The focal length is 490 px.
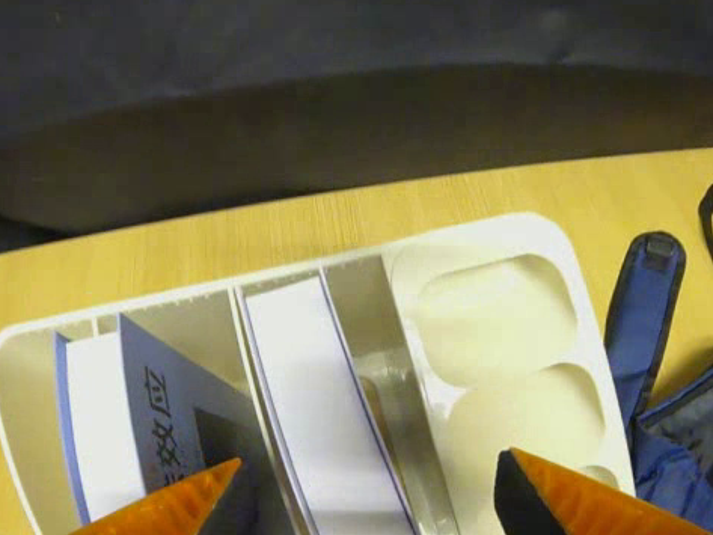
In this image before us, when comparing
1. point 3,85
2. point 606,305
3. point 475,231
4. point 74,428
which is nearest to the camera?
point 74,428

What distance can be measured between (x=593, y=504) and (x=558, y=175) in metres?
0.412

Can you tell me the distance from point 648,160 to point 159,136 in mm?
499

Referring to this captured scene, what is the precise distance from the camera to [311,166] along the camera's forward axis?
0.411 metres

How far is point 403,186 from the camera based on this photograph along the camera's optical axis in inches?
17.36

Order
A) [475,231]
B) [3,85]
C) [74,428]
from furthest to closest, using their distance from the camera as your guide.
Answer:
[3,85]
[475,231]
[74,428]

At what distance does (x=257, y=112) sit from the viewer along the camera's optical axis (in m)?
0.348

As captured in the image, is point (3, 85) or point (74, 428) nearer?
point (74, 428)

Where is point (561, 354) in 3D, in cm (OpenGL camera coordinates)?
(9.1, -4.5, -19.5)

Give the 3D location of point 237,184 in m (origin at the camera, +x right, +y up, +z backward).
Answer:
(-0.109, 0.085, -0.419)

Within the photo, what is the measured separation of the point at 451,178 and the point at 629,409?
28.4 centimetres

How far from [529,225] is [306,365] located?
128 millimetres

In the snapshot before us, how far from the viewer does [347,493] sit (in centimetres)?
12.6

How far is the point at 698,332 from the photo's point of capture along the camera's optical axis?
1.132 ft

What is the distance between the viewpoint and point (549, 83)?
0.346 metres

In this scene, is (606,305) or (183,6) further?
(606,305)

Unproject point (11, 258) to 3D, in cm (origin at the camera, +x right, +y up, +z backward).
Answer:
(-38.6, 1.0, -43.2)

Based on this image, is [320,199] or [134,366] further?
[320,199]

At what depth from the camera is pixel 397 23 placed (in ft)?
0.946

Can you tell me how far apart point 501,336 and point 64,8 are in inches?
13.97

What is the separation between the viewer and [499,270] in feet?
0.701

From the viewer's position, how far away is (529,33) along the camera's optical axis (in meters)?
0.300

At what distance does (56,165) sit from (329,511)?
1.302 ft
